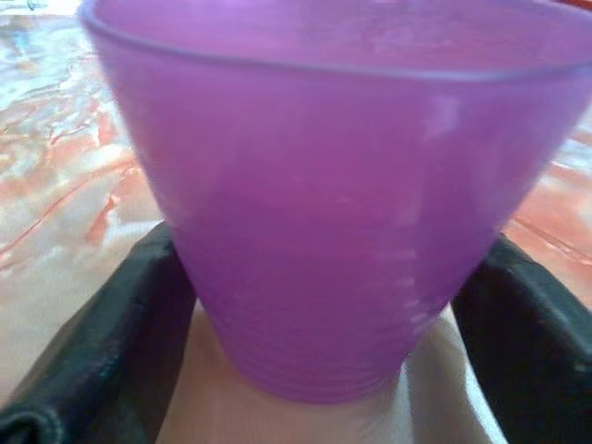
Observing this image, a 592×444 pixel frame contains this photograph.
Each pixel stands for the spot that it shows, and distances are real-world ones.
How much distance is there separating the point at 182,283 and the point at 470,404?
0.235 ft

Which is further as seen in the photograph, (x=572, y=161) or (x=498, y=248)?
(x=572, y=161)

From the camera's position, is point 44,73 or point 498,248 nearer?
point 498,248

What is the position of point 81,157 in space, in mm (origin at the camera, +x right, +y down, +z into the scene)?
(-105, -29, 178)

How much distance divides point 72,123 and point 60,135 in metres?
0.015

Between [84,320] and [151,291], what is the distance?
0.011 m

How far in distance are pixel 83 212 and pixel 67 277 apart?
0.119 ft

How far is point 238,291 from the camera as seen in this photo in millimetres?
65

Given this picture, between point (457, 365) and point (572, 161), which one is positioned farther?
point (572, 161)

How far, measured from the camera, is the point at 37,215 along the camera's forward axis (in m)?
0.143

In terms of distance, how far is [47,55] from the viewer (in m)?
0.305

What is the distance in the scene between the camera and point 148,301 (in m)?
0.063

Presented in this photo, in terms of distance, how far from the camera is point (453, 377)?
0.304ft

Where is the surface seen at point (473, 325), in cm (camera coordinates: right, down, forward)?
(3.5, 2.2, 7.7)

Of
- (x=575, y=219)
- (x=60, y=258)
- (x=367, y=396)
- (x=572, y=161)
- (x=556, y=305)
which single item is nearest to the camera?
(x=556, y=305)

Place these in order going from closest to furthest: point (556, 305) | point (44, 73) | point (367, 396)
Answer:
point (556, 305), point (367, 396), point (44, 73)

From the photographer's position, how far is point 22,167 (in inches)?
6.67

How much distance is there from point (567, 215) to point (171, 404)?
0.159 m

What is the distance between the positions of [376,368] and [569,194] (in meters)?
0.137

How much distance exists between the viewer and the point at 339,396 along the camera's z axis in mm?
88

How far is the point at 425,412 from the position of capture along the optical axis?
3.39 inches

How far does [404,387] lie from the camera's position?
9.1cm

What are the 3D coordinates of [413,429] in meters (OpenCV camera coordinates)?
(0.025, 0.047, 0.083)
